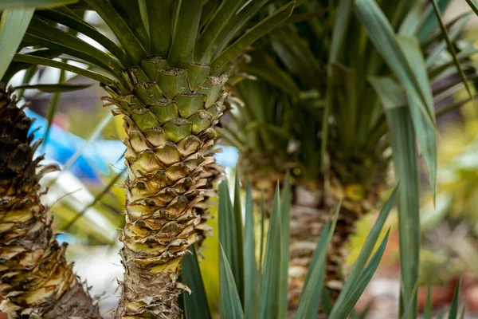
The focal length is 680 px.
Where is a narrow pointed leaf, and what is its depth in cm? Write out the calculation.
Location: (414, 108)
Endpoints: (411, 38), (433, 201)
Apparent size = √((433 − 411)² + (201 − 38)²) = 164 px
True size ≈ 26.0 cm
Depth = focal length × true size ÷ apparent size = 680 × 26.0 ÷ 164 = 107.8 cm
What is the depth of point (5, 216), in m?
0.97
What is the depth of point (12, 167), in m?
0.96
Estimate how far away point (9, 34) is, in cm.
76.5
